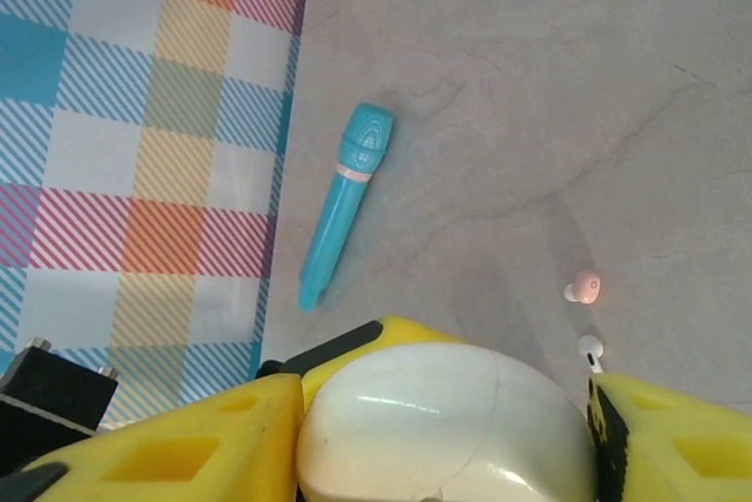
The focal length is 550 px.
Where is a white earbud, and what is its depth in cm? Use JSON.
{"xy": [590, 349], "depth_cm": 34.0}
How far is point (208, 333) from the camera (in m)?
0.698
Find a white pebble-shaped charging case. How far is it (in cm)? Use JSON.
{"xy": [443, 425], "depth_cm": 8.2}
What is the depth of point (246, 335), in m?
0.732
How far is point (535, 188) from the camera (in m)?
0.400
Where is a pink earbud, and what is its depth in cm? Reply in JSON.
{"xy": [584, 286], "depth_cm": 34.5}
